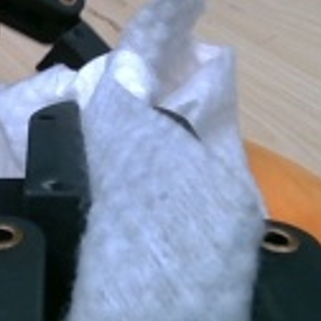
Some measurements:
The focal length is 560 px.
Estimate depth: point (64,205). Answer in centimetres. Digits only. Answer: 7.4
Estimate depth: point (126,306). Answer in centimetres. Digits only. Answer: 6.4
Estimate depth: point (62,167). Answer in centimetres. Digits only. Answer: 7.8
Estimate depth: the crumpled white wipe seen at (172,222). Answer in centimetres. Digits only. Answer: 7.1
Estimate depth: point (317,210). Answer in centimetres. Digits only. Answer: 13.5
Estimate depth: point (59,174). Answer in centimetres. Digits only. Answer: 7.7
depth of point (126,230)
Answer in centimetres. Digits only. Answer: 7.1
